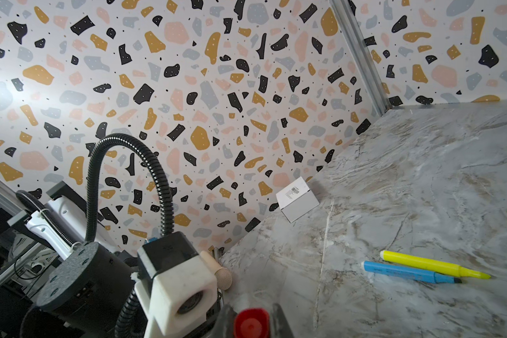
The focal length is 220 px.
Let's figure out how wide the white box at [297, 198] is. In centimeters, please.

9 cm

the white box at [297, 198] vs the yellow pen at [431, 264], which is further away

Looks like the white box.

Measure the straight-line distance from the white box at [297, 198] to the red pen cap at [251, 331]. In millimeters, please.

506 mm

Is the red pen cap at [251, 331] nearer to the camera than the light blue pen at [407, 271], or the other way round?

The red pen cap is closer to the camera.

